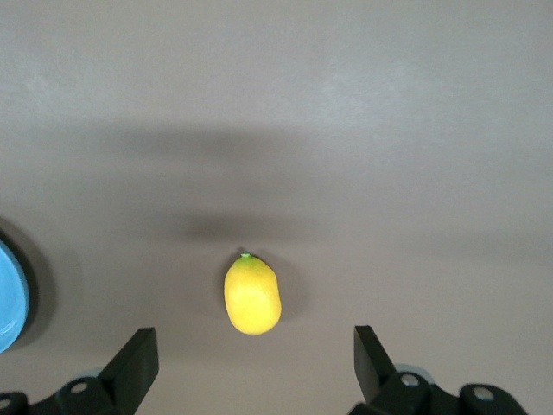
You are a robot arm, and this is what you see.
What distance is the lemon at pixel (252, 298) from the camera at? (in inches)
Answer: Looking through the camera, the lemon at pixel (252, 298) is about 13.3 in away.
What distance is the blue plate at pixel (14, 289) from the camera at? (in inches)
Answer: Looking through the camera, the blue plate at pixel (14, 289) is about 15.4 in away.
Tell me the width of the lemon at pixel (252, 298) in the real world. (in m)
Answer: The width of the lemon at pixel (252, 298) is 0.055 m.
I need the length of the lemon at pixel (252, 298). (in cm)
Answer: In real life, the lemon at pixel (252, 298) is about 8.6 cm long.
